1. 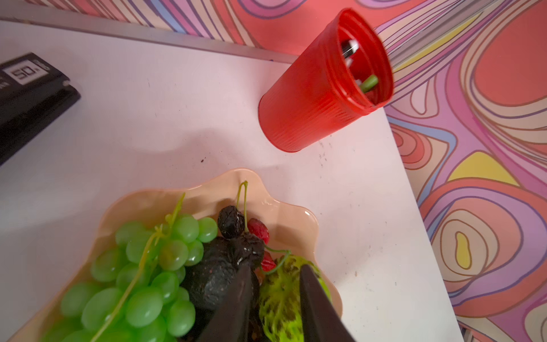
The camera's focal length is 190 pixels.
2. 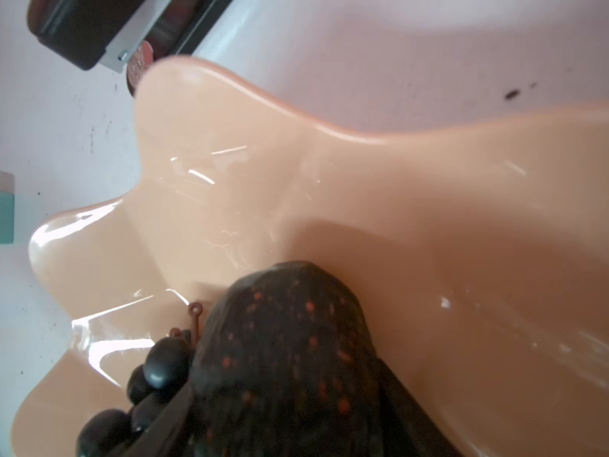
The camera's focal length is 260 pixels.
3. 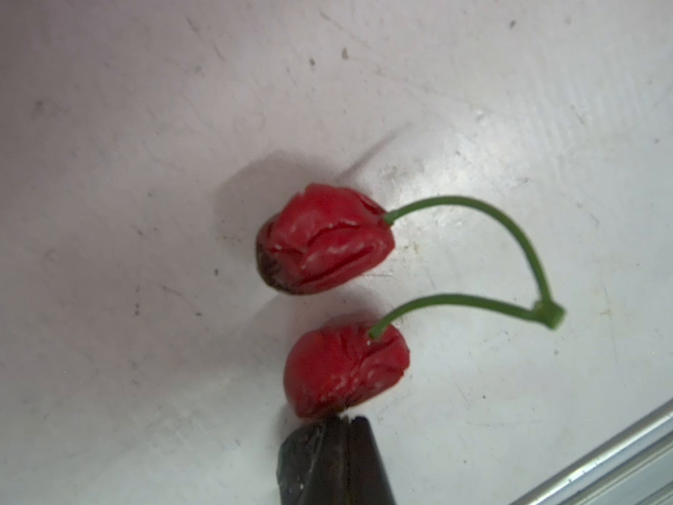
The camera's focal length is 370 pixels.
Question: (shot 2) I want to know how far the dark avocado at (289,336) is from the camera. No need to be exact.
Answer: approximately 66 mm

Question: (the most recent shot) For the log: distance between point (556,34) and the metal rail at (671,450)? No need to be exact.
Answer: approximately 171 mm

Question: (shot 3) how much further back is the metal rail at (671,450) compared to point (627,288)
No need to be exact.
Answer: approximately 36 mm

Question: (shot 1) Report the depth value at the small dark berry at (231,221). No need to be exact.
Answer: approximately 183 mm

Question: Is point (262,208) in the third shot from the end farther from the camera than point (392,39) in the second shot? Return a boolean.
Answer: true

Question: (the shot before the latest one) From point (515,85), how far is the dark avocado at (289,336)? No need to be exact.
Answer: approximately 101 mm

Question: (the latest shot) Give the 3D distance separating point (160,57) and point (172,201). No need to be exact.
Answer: approximately 30 mm

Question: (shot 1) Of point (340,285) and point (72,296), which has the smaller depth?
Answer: point (72,296)

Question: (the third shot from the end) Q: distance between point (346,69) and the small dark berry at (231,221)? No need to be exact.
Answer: approximately 170 mm

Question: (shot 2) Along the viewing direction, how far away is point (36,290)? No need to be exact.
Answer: approximately 275 mm

